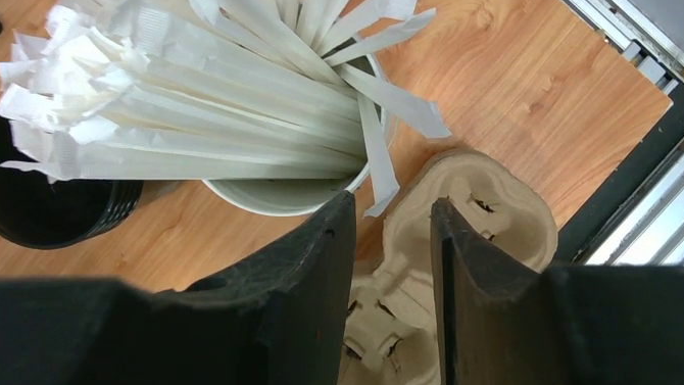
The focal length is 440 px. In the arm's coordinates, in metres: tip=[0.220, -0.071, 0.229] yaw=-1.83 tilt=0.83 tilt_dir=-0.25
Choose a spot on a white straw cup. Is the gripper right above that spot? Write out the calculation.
White straw cup: at (267, 197)
Where the gripper would land: (392, 199)
Offset right in the picture ≈ -0.069 m
Offset up in the picture ≈ -0.011 m
Picture right, in the arm's axes = (cos(yaw), sin(yaw)) = (cos(-1.83), sin(-1.83)) = (-0.256, -0.967)
Picture up, in the arm's axes = (-sin(yaw), cos(yaw)) = (0.967, -0.256)
Move = offset right × picture right + offset up × picture up = -0.069 × (-0.256, -0.967) + (-0.011) × (0.967, -0.256) = (0.007, 0.070) m
New position = tip + move = (0.220, -0.071) + (0.007, 0.070) = (0.227, -0.001) m
Distance to move = √(0.007² + 0.070²) = 0.070 m
Lined up (within 0.02 m)? 0.070 ≥ 0.02, so no
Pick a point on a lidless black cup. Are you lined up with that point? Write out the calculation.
Lidless black cup: at (45, 214)
Where the gripper would land: (392, 199)
Offset right in the picture ≈ -0.227 m
Offset up in the picture ≈ -0.028 m
Picture right, in the arm's axes = (cos(yaw), sin(yaw)) = (cos(-1.83), sin(-1.83)) = (-0.256, -0.967)
Picture up, in the arm's axes = (-sin(yaw), cos(yaw)) = (0.967, -0.256)
Move = offset right × picture right + offset up × picture up = -0.227 × (-0.256, -0.967) + (-0.028) × (0.967, -0.256) = (0.031, 0.227) m
New position = tip + move = (0.220, -0.071) + (0.031, 0.227) = (0.251, 0.156) m
Distance to move = √(0.031² + 0.227²) = 0.229 m
Lined up (within 0.02 m)? 0.229 ≥ 0.02, so no
